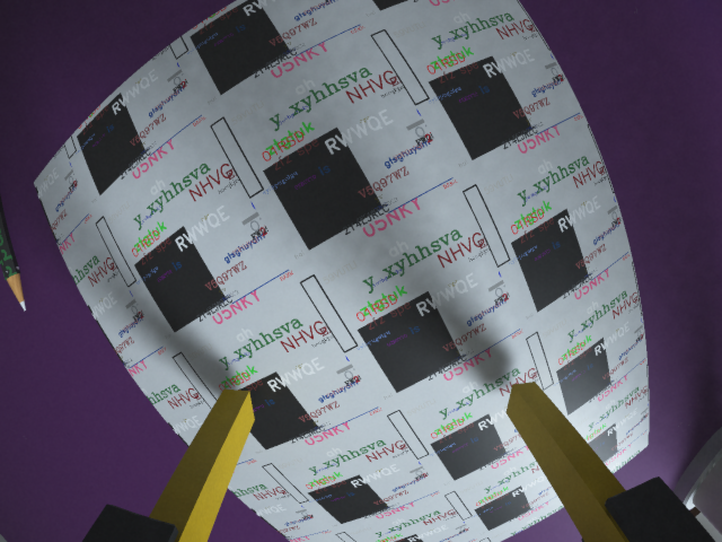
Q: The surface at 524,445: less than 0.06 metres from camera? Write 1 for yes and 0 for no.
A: 0
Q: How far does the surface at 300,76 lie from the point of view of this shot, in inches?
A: 4 inches
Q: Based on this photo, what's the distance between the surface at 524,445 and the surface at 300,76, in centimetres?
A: 17 centimetres
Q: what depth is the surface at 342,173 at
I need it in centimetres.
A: 10 centimetres
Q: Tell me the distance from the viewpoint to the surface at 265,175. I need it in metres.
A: 0.10 metres
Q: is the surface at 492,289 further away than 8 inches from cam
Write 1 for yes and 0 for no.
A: 0
